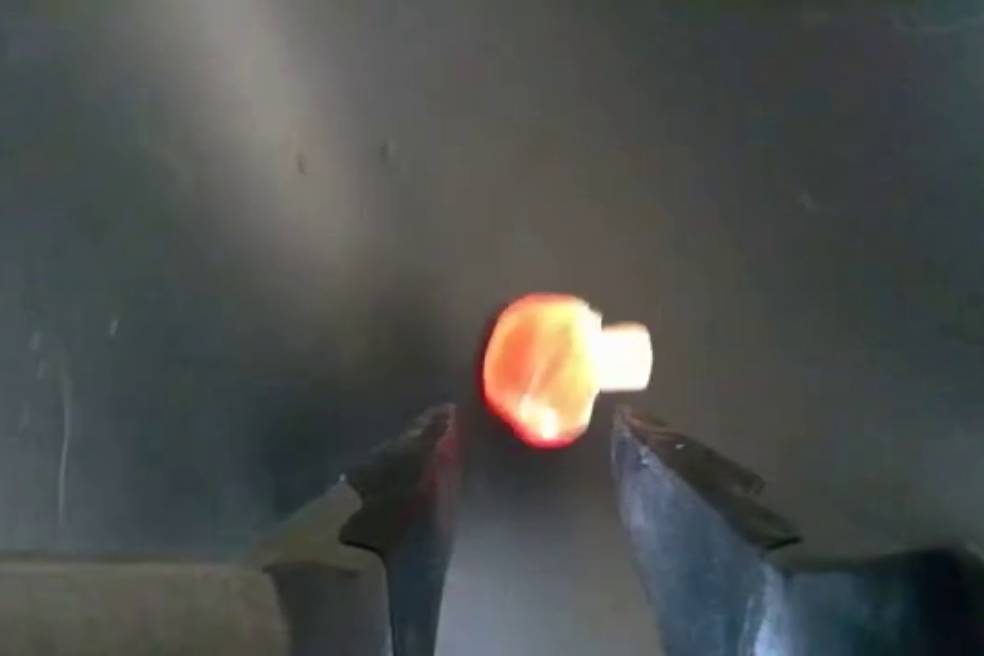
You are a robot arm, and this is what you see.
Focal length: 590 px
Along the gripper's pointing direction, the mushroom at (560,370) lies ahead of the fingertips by 1.7 cm.
